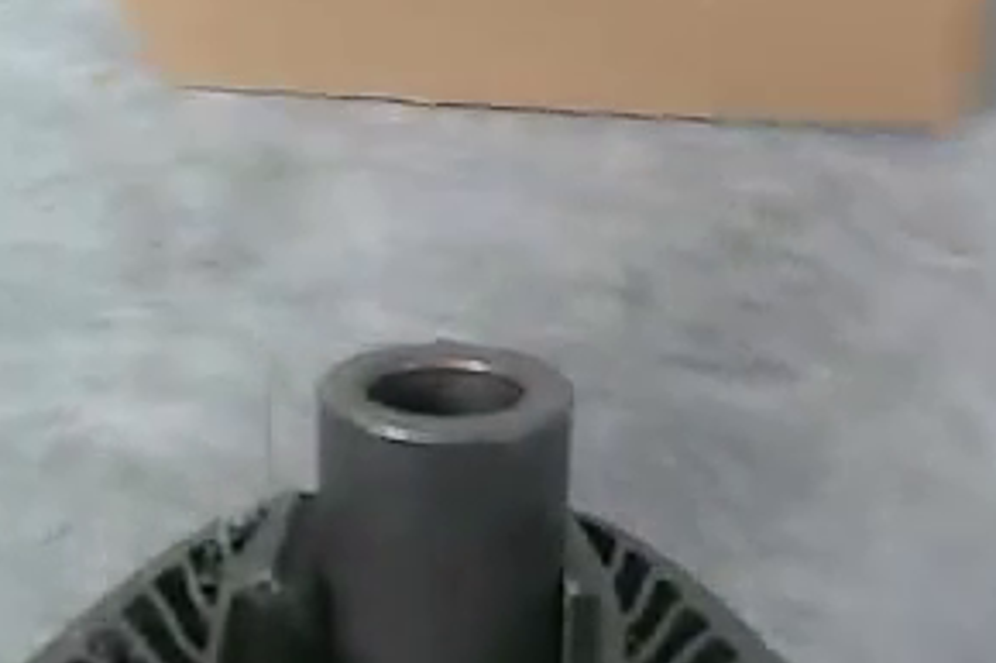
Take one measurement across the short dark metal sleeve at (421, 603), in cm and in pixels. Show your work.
Physical size ≈ 1.8 cm
Edges: (328, 600), (558, 608)
Size in the image = √((558 - 328)² + (608 - 600)²) = 230 px
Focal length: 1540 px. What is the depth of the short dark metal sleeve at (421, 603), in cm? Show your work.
Distance from the camera = focal length × physical size / size in the image = 1540 × 1.8 / 230 = 12.1 cm
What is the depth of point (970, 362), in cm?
30.5
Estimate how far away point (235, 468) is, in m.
0.311
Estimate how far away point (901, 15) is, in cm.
30.7
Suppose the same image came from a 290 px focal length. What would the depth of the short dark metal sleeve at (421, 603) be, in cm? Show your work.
Distance from the camera = focal length × physical size / size in the image = 290 × 1.8 / 230 = 2.3 cm
